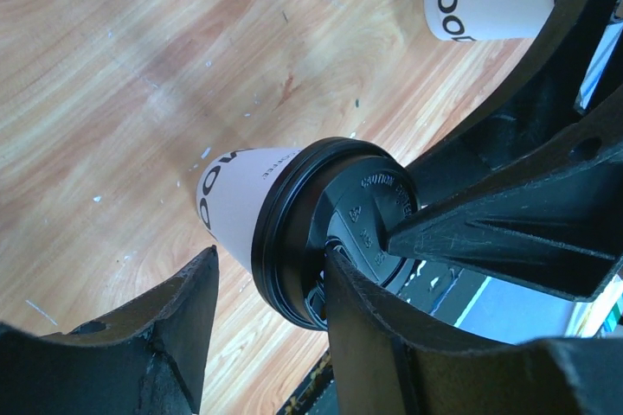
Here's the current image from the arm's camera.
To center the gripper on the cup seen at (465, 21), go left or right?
Right.
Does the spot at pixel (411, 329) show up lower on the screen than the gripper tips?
Yes.
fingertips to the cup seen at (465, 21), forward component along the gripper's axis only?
8.7 inches.
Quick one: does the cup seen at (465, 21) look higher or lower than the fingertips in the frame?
Higher.
